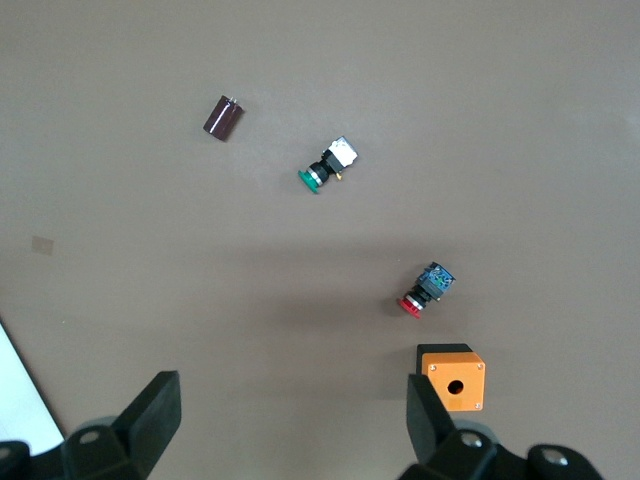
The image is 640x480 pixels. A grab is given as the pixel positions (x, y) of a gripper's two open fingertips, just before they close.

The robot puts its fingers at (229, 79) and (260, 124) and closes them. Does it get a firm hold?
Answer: No

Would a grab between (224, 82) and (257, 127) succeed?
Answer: No

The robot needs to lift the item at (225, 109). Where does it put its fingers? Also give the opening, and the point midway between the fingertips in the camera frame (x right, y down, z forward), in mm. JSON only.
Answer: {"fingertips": [[208, 109], [240, 130]], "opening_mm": 49, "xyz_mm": [-131, -163, 518]}

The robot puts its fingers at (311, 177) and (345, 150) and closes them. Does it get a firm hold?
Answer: No

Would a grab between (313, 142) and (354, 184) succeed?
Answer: Yes

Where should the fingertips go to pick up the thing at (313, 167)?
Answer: [[315, 150], [343, 184]]

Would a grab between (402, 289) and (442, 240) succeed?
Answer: No

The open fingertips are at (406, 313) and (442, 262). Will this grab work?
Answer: Yes

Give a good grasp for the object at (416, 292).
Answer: [[407, 271], [442, 304]]

